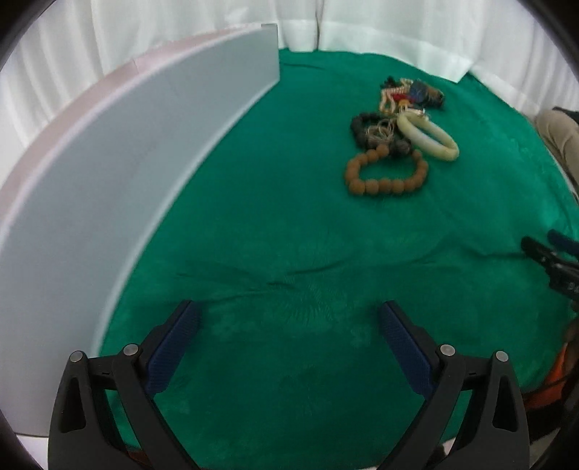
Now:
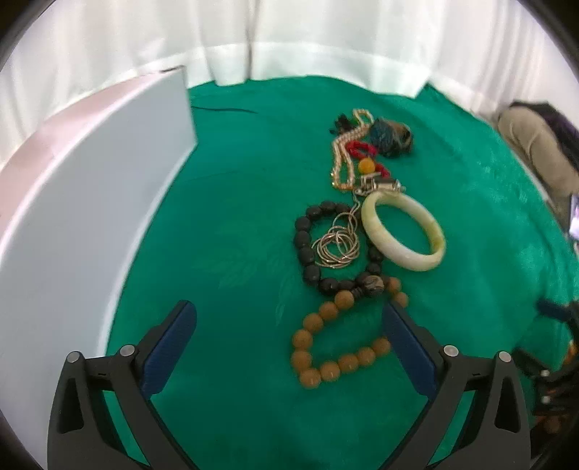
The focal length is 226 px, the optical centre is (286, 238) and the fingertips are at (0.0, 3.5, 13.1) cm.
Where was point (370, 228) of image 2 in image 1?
[401, 125]
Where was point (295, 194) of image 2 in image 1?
[352, 109]
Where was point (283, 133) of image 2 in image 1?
[346, 82]
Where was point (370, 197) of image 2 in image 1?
[402, 113]
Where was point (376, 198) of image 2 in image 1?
[407, 114]
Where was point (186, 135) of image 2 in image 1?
[271, 72]
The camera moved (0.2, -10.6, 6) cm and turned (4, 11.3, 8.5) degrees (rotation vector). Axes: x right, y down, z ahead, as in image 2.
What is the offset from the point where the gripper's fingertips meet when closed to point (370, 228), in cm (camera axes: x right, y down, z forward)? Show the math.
In image 1: (401, 125)
Lens distortion: too large to triangulate
Estimated depth ≈ 14.4 cm
Right of the camera ≈ 5.6 cm
Down from the camera ≈ -0.7 cm
Offset = (right, down, depth) - fingertips = (5.6, -0.7, 14.4) - (0.0, 3.5, 13.1) = (5.6, -4.2, 1.3) cm
Between the fingers? no
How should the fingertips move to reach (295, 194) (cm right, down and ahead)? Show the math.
In image 1: (352, 109)
Lens distortion: too large to triangulate
Estimated depth ≈ 18.2 cm
Right of the camera = (x - centre x) * depth / focal length = (295 - 286) * 18.2 / 226 = 0.7 cm
Down from the camera = (y - centre y) * depth / focal length = (194 - 238) * 18.2 / 226 = -3.5 cm
Offset = (right, down, depth) - fingertips = (0.7, -3.5, 18.2) - (0.0, 3.5, 13.1) = (0.7, -7.0, 5.1) cm
Between the fingers? no
